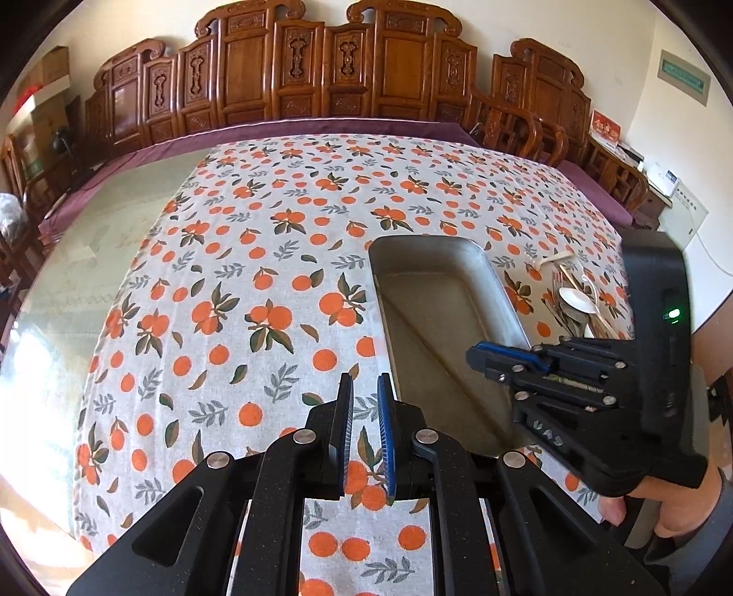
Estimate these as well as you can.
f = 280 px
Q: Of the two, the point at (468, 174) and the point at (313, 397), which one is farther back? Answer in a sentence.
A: The point at (468, 174) is farther.
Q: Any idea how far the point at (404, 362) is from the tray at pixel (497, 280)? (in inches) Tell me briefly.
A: roughly 4.6 inches
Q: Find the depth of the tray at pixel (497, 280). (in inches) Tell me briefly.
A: Roughly 9.6 inches from the viewpoint.
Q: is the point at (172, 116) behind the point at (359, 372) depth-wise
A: yes
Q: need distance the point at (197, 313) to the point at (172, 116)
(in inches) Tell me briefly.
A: About 53.5 inches, straight-line.
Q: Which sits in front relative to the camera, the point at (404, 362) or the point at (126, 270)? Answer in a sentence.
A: The closer one is the point at (404, 362).
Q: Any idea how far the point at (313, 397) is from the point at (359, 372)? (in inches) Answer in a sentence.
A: It comes to 1.8 inches.
